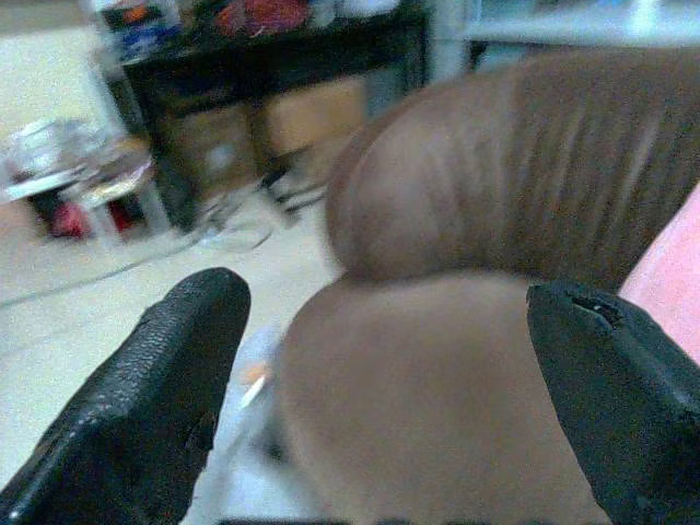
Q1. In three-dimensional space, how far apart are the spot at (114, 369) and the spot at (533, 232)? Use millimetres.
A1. 771mm

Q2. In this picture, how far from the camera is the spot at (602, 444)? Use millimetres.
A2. 76mm

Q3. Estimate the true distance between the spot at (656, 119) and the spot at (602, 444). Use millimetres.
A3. 717mm

